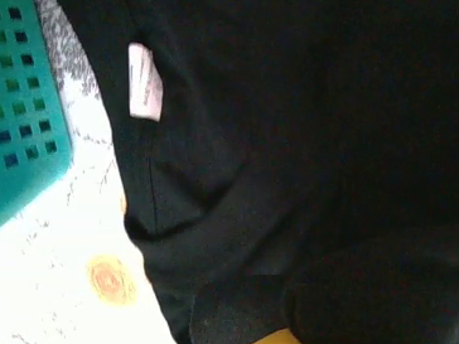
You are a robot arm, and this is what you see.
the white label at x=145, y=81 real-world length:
3 centimetres
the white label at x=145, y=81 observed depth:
23 centimetres
